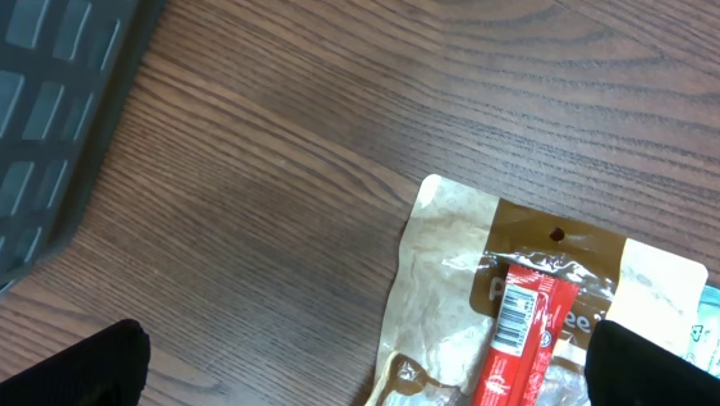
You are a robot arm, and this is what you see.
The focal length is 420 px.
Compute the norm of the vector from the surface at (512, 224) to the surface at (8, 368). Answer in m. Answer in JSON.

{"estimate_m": 0.325}

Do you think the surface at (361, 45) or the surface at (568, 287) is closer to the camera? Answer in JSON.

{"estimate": "surface at (568, 287)"}

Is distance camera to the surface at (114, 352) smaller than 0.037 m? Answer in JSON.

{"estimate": false}

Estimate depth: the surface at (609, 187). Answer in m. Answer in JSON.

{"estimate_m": 0.231}

